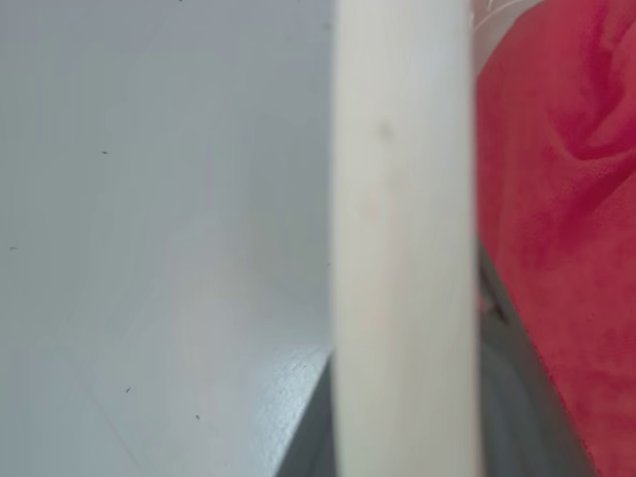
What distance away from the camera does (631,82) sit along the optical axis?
127 mm

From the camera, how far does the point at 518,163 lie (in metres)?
0.141

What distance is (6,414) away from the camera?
0.203 meters

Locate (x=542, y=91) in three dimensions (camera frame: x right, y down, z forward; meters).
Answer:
(0.064, -0.043, 0.140)

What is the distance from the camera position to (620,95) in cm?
13.0

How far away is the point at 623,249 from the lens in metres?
0.126

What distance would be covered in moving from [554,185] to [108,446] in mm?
170

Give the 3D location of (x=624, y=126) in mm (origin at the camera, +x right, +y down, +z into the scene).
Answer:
(85, -31, 130)

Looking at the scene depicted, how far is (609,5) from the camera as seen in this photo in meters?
0.134

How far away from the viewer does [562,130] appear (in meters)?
0.138

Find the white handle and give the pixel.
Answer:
(400, 123)

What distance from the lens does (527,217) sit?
0.460ft
